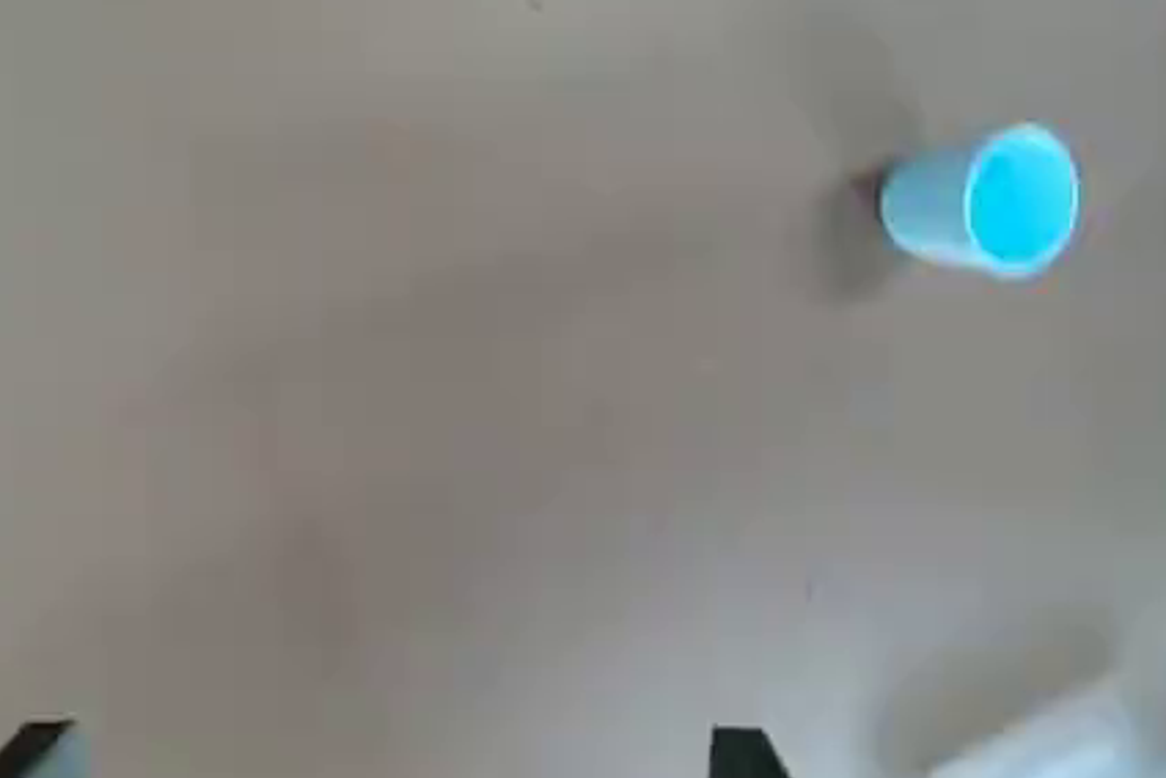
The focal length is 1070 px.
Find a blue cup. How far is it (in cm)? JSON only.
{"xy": [988, 199], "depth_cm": 61.1}
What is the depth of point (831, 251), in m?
0.644
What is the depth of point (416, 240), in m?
0.555
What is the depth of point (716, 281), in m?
0.620
